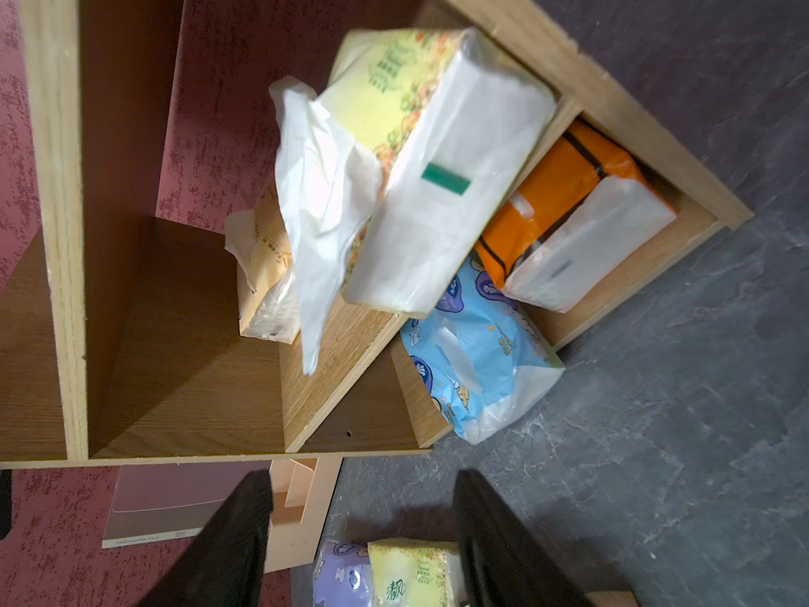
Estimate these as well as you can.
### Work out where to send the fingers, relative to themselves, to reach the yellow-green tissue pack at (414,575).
0.050m to the right, 0.255m down and 0.106m forward.

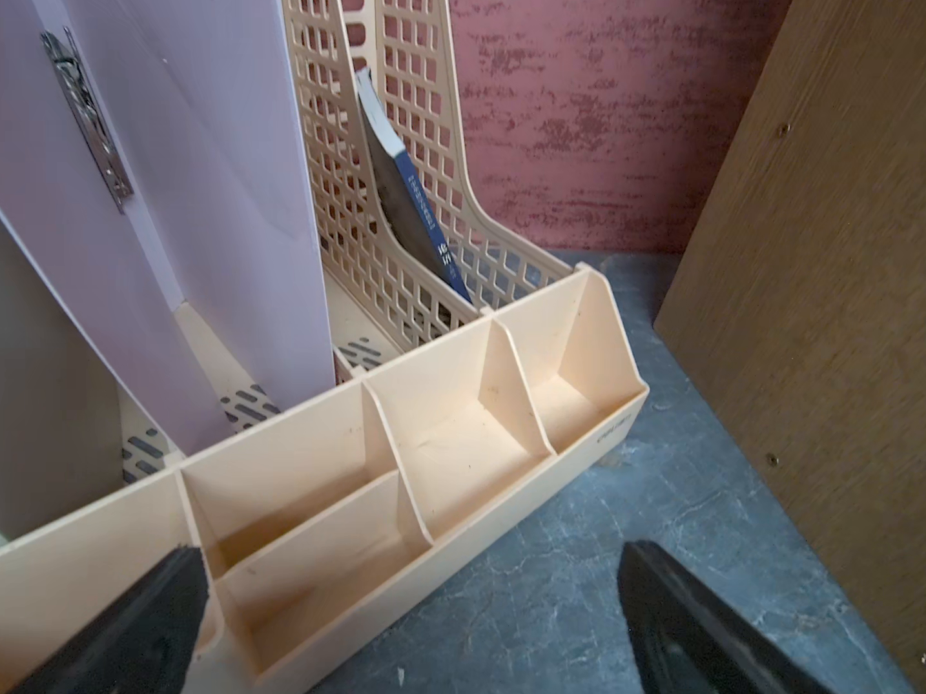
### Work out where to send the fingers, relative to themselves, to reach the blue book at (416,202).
0.001m to the right, 0.037m up and 0.164m forward.

